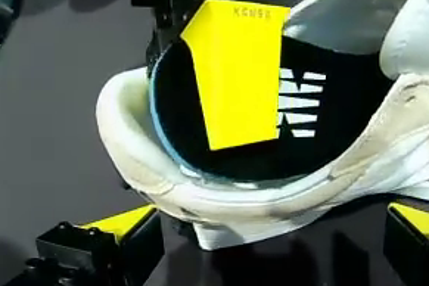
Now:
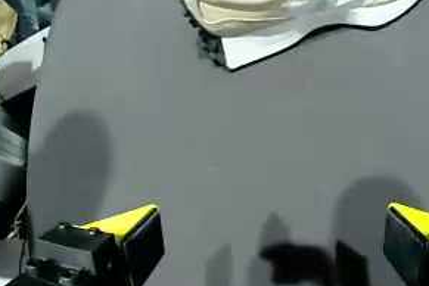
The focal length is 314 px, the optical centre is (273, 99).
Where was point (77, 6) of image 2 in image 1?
[18, 54]
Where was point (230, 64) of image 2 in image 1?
[206, 242]
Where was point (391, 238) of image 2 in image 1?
on the gripper
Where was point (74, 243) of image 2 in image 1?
on the gripper
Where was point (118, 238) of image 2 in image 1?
on the gripper
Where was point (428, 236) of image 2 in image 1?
on the gripper
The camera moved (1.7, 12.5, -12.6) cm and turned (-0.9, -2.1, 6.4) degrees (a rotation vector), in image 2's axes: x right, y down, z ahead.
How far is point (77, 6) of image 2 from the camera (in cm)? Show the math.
In image 1: (18, 54)
Lens distortion: too large to triangulate
Estimated depth ≈ 41.5 cm
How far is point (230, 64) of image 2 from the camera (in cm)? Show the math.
In image 1: (206, 242)
Lens distortion: too large to triangulate
Estimated depth ≈ 30.6 cm
